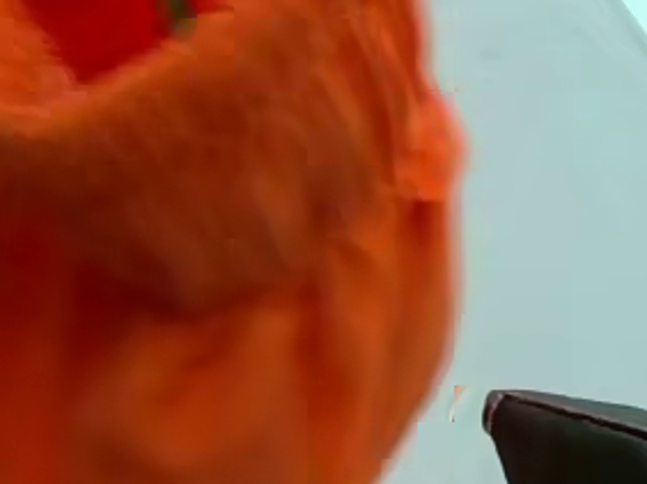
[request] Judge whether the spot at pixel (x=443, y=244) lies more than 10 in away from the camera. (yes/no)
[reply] No.
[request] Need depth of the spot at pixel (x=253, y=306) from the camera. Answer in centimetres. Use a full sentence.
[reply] The camera sees the spot at pixel (x=253, y=306) at a depth of 11.3 cm.
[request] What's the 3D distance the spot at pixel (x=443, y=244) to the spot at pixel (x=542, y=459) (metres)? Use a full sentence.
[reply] distance from the spot at pixel (x=443, y=244) to the spot at pixel (x=542, y=459) is roughly 0.049 m
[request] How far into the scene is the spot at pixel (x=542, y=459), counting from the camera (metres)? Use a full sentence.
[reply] The spot at pixel (x=542, y=459) has a depth from the camera of 0.100 m.
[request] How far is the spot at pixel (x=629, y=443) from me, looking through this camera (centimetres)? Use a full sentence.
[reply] The spot at pixel (x=629, y=443) lies at roughly 8.5 cm from the camera.
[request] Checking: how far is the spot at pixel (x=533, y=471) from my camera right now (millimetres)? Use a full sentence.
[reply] The depth of the spot at pixel (x=533, y=471) is 102 mm.
